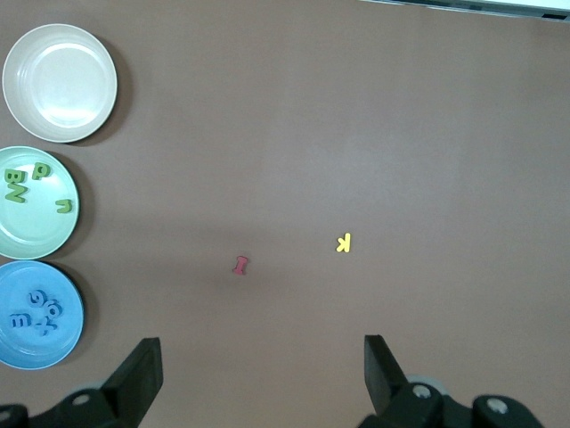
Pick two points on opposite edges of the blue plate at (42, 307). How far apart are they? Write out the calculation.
True size ≈ 18.9 cm
Edge pixels: (41, 263), (41, 367)
Size in pixels = 367 − 263 = 104 px
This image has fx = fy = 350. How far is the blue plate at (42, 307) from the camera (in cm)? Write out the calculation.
Distance = focal length × true size ÷ size in pixels = 350 × 18.9 ÷ 104 = 63.6 cm
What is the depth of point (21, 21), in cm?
60.9
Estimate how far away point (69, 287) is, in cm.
61.6
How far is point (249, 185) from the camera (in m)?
0.611
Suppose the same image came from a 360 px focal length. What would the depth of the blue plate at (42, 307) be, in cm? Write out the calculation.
Distance = focal length × true size ÷ size in pixels = 360 × 18.9 ÷ 104 = 65.4 cm
